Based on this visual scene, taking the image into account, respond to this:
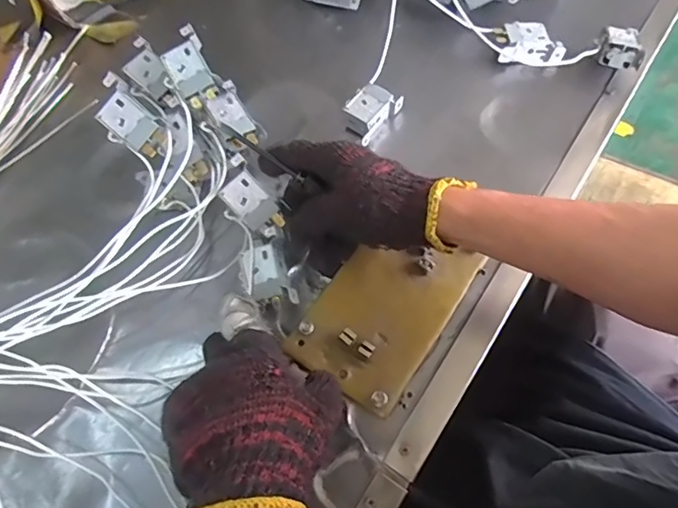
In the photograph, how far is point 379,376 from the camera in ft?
1.341

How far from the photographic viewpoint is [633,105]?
1424mm

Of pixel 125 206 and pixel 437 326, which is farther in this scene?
pixel 125 206

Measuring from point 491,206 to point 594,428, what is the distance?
0.247 meters

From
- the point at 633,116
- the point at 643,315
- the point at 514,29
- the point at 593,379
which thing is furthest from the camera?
the point at 633,116

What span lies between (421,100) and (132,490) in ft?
1.424

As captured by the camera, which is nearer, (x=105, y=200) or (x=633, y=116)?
(x=105, y=200)

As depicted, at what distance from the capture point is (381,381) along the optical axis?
40.8cm

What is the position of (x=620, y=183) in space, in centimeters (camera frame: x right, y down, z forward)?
(73.1, -18.4, 135.2)

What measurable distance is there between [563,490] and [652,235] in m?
0.173

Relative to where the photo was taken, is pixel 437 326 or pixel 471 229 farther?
pixel 437 326

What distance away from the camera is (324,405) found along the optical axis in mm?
333

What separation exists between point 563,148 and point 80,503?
0.520 metres

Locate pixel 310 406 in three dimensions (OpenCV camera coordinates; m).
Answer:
(-0.018, 0.094, 0.319)

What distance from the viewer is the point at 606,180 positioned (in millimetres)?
1369

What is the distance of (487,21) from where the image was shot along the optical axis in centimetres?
58.8

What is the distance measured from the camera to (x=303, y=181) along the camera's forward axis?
42.2 centimetres

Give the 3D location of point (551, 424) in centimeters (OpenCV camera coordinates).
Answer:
(19.2, 15.5, 47.1)

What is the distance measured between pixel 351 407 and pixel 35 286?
0.295m

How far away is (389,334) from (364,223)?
0.102 m

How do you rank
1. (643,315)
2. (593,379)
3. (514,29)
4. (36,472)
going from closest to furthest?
(643,315)
(36,472)
(593,379)
(514,29)

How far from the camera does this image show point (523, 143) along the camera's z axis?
51.3 cm

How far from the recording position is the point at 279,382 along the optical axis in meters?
0.319
